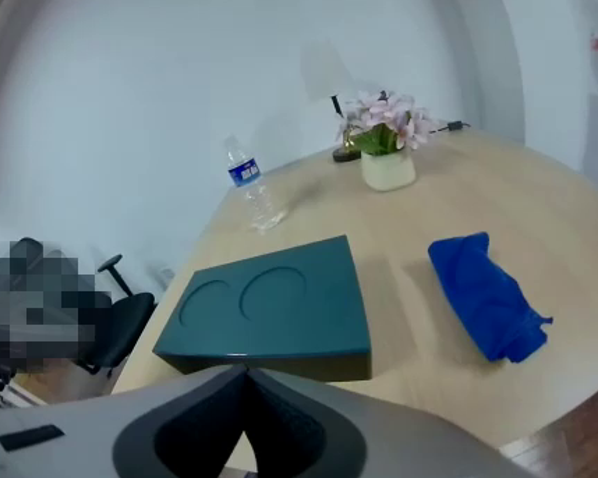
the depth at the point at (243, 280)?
10.1 inches
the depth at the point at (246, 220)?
23.2 inches
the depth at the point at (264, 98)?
32.0 inches
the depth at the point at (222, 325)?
8.0 inches
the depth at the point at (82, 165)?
32.8 inches
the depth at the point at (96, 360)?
26.4 inches
